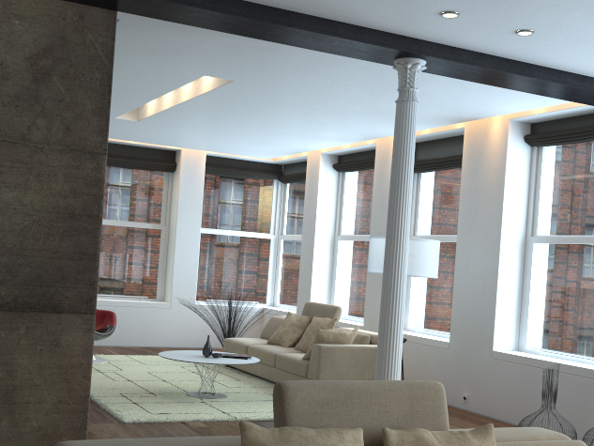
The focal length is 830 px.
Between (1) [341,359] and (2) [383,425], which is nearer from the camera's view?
(2) [383,425]

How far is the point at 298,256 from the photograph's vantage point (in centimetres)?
1297

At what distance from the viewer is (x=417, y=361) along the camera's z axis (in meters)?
9.46

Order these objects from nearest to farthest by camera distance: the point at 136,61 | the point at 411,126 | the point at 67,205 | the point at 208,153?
the point at 67,205, the point at 411,126, the point at 136,61, the point at 208,153

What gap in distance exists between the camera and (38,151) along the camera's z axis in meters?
5.02

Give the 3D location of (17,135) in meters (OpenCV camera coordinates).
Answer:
(-1.67, -0.52, 4.97)

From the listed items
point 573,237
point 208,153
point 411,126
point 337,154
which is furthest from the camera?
point 208,153

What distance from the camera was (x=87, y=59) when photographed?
203 inches

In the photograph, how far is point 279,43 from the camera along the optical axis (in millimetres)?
6142

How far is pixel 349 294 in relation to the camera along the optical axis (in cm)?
1154

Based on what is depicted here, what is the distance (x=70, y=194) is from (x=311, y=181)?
7197 millimetres

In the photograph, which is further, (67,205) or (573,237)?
(573,237)

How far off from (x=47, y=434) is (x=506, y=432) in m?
2.79

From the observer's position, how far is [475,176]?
29.1ft

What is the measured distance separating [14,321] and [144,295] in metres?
7.73

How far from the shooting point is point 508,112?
26.6 feet

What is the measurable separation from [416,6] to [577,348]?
13.7 ft

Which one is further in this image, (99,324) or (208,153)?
(208,153)

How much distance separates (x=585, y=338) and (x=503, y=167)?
188 cm

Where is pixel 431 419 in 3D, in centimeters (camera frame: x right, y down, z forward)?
(56, 82, 344)

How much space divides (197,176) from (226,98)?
4469mm

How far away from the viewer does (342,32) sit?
5510 millimetres

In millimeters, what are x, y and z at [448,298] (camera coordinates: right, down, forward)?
(1739, 867, 9611)
